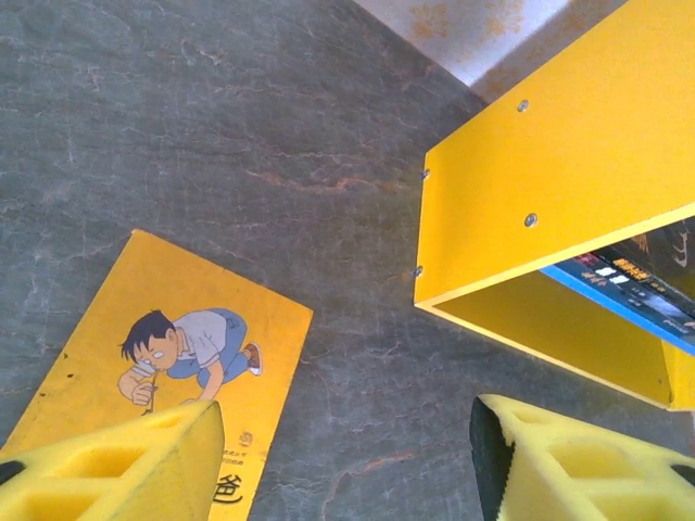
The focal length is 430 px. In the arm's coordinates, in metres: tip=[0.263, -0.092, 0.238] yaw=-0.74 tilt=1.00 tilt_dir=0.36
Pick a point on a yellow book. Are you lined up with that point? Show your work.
Yellow book: at (175, 330)
Going straight down, the gripper lands at: (144, 435)
Offset right in the picture ≈ 0.006 m
Offset up in the picture ≈ 0.066 m
Picture right, in the arm's axes = (cos(yaw), sin(yaw)) = (cos(-0.74), sin(-0.74)) = (0.738, -0.674)
Picture up, in the arm's axes = (-sin(yaw), cos(yaw)) = (0.674, 0.738)
Move = offset right · picture right + offset up · picture up = 0.006 · (0.738, -0.674) + 0.066 · (0.674, 0.738) = (0.049, 0.045) m
New position = tip + move = (0.263, -0.092) + (0.049, 0.045) = (0.312, -0.047) m
Length of the move = √(0.049² + 0.045²) = 0.067 m
Lined up (within 0.02 m)? 0.067 ≥ 0.02, so no
